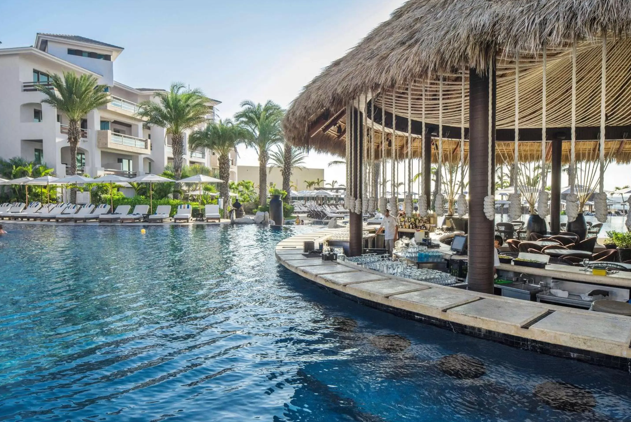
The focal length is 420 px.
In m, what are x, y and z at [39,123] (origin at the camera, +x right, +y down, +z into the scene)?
(-19.35, -6.08, 29.36)

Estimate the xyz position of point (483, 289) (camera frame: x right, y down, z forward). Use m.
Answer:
(2.45, 1.14, 6.08)

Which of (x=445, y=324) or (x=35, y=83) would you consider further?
(x=35, y=83)

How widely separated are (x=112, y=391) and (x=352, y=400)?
233 cm

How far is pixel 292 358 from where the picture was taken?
194 inches

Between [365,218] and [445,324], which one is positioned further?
[365,218]

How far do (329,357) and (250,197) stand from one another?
90.4ft

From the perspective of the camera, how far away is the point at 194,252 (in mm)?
12993

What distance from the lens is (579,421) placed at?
3.49m

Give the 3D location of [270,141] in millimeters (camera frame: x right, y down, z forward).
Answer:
(-3070, -4700, 28428)

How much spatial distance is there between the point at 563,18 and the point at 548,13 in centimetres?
18

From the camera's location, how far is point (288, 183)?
29.3 metres

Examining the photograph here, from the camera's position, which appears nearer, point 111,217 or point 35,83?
point 111,217

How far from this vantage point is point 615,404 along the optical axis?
147 inches

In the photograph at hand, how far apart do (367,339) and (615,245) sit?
7.68 meters

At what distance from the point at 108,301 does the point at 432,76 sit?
22.6 ft

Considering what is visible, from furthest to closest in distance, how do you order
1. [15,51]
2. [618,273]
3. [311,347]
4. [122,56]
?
[122,56] > [15,51] > [618,273] > [311,347]

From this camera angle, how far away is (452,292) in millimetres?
5977

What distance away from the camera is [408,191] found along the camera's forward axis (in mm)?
7460

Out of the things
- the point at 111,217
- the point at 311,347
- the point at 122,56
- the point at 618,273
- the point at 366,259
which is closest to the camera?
the point at 311,347

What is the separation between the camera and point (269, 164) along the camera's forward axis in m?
34.0

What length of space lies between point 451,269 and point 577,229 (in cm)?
572

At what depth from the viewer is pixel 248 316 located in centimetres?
646
